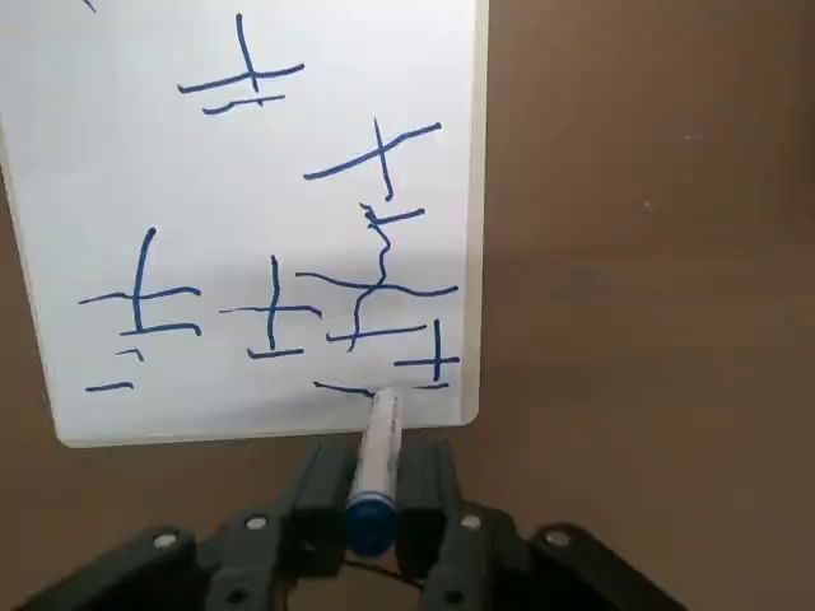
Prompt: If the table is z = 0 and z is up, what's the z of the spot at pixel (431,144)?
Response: It's 0.0 cm up.

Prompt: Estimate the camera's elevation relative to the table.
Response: It's 25.1 cm up.

